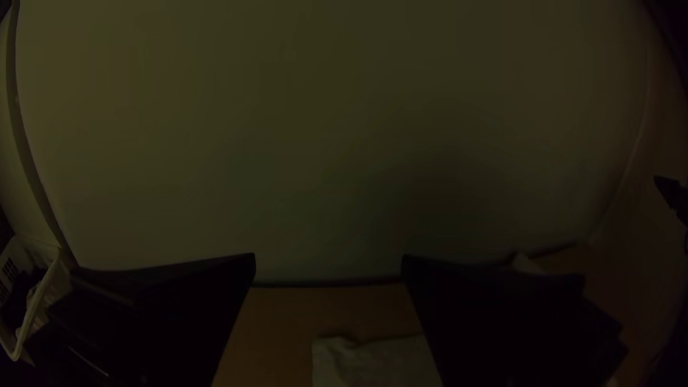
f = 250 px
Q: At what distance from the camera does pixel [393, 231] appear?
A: 380 millimeters.
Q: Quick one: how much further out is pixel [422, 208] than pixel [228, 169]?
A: 72 millimeters.
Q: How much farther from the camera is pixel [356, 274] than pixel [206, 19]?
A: 239 millimeters.
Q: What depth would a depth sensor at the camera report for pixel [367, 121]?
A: 277 millimeters.
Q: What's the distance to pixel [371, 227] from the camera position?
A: 370 millimeters.
